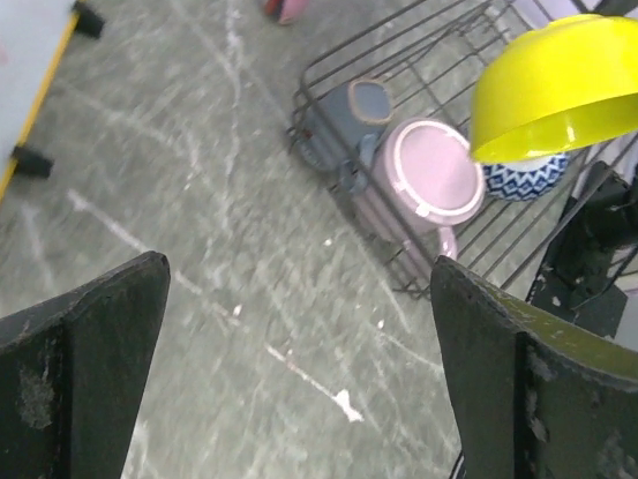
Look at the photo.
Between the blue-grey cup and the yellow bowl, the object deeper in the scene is the blue-grey cup.
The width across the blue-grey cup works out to 2.8 inches.
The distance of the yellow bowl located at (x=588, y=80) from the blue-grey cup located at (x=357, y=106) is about 8.7 inches.
